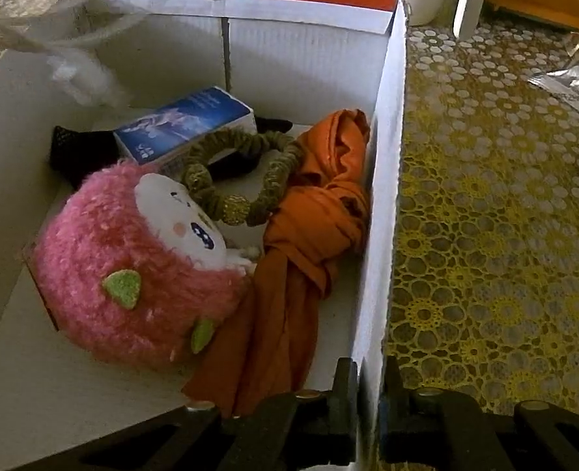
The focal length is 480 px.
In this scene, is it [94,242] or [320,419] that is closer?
[320,419]

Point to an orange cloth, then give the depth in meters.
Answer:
(299, 275), 0.227 meters

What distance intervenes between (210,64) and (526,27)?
0.350 meters

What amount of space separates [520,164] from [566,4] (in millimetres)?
238

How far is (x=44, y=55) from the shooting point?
0.809 feet

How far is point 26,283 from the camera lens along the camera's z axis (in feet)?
0.841

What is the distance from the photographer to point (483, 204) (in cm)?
29.5

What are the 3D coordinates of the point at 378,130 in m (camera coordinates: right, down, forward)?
(0.046, -0.056, 0.250)

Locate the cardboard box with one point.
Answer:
(389, 183)

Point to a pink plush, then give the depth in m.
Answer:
[135, 268], 0.185 m

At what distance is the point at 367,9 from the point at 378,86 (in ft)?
0.174

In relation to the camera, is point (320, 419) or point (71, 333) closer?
point (320, 419)

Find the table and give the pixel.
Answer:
(507, 262)

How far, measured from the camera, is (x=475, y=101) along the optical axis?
14.10 inches

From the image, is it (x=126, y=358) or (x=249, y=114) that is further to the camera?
(x=249, y=114)

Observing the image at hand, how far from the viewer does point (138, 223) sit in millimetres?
192

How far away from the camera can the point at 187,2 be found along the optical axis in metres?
0.266

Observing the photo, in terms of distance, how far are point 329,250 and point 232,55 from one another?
15.0 centimetres

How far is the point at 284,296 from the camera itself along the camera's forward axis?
0.722 ft

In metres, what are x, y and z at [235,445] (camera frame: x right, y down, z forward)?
(-0.009, 0.032, 0.071)

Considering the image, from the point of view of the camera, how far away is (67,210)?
196 mm
